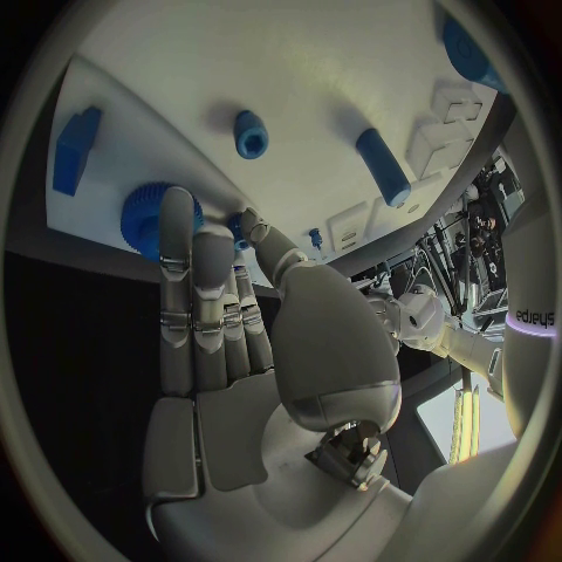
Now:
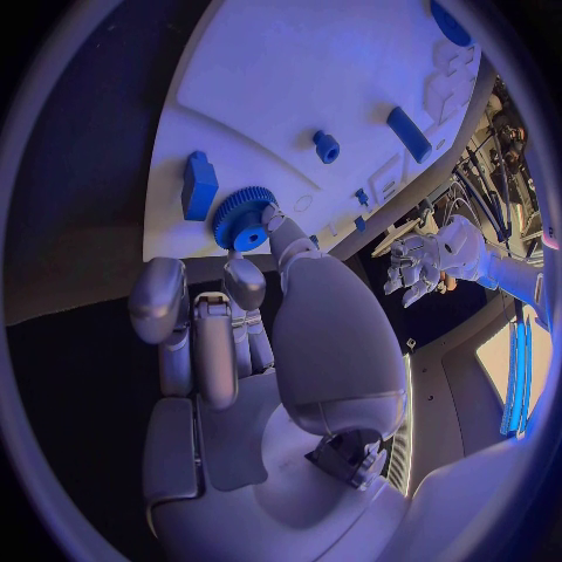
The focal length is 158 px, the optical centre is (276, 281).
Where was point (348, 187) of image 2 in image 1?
[299, 221]
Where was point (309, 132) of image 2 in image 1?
[231, 111]
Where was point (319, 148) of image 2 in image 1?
[235, 128]
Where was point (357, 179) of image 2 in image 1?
[312, 214]
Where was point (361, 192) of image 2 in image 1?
[315, 232]
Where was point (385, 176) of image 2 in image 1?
[346, 222]
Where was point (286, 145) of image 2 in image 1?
[192, 119]
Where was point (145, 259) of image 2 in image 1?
[49, 226]
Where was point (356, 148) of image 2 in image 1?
[309, 165]
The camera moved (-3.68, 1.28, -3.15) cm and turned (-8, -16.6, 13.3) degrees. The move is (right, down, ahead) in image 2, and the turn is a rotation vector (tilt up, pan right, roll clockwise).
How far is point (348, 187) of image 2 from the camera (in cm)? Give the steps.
Match in image 1: (299, 221)
Lens distortion: too large to triangulate
Estimated depth ≈ 17.1 cm
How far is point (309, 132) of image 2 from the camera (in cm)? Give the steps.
Match in image 1: (231, 111)
Lens distortion: too large to triangulate
Estimated depth ≈ 7.6 cm
